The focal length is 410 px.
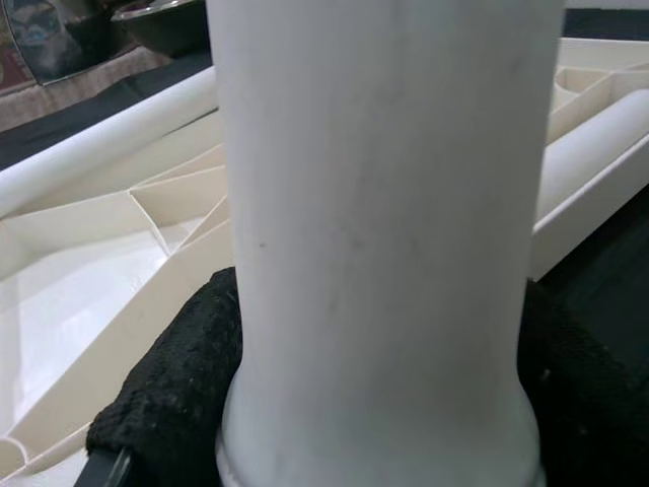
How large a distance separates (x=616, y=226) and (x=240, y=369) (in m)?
0.19

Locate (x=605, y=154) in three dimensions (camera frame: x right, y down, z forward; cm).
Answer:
(12.2, -3.8, 18.1)

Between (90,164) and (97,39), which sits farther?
(97,39)

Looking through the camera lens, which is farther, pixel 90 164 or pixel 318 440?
pixel 90 164

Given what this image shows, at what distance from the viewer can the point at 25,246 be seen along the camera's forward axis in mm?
277

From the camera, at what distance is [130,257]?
250 millimetres

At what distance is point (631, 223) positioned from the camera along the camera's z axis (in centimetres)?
18.5

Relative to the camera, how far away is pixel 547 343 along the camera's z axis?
65 mm

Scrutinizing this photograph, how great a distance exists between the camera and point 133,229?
10.72 inches

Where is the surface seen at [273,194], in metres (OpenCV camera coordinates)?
(-0.007, -0.006, 0.056)

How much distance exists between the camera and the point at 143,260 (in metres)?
0.24

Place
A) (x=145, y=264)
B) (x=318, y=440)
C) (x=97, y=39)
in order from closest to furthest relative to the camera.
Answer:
(x=318, y=440) < (x=145, y=264) < (x=97, y=39)

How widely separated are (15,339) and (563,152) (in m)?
0.28

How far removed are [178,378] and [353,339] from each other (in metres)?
0.03

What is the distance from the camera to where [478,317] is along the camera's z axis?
2.39 inches

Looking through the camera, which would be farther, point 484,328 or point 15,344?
point 15,344

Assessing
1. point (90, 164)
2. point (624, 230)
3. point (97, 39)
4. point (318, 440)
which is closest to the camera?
point (318, 440)

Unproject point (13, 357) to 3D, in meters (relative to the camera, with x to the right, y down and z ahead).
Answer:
(-0.152, 0.056, 0.198)

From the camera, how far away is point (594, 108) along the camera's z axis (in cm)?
22.8

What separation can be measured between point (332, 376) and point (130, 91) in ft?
2.10

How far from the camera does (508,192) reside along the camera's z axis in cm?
5.5

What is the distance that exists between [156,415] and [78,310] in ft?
0.65

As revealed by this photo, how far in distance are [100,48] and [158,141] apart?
70.0cm
